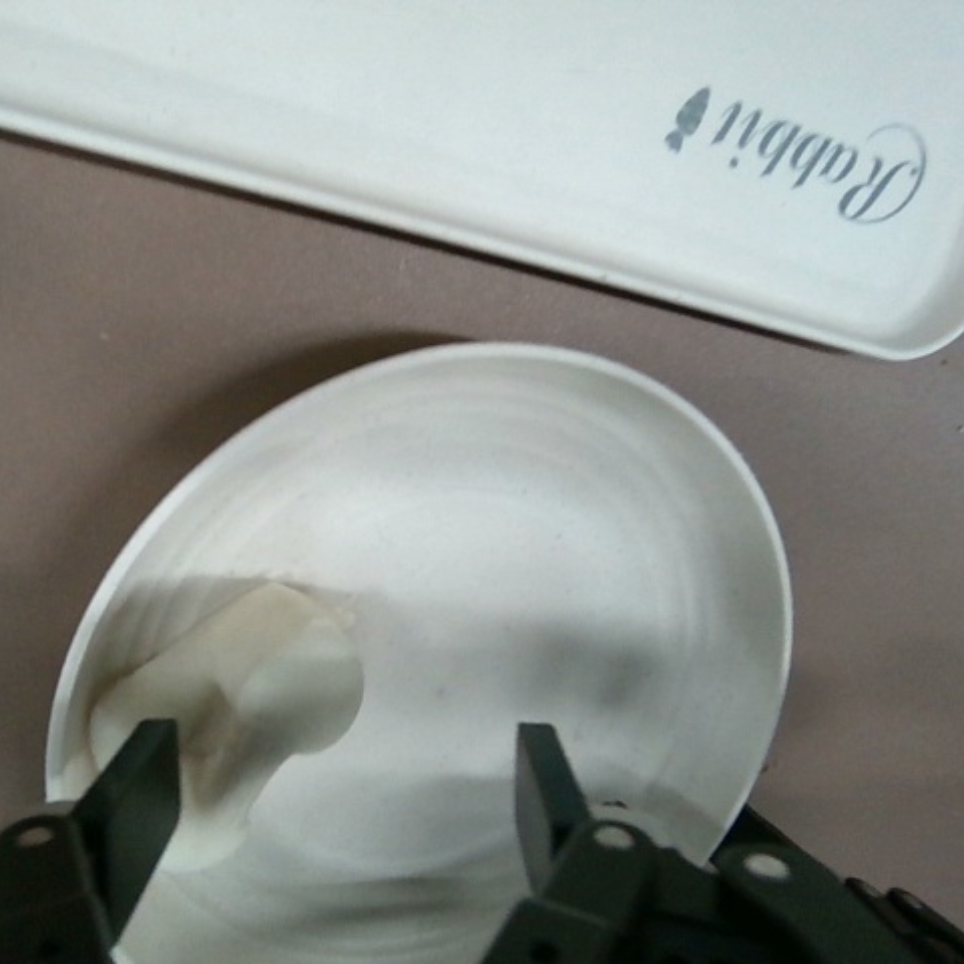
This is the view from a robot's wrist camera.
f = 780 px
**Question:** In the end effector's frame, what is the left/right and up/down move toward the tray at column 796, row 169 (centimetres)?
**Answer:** Right 11.4 cm / up 14.1 cm

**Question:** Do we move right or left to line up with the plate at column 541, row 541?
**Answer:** Right

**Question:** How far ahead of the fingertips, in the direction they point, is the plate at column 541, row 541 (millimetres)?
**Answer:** About 46 mm

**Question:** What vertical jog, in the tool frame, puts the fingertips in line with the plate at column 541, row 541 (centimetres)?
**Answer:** Up 4.5 cm

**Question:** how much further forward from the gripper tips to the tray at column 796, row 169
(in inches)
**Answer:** About 1.8 in

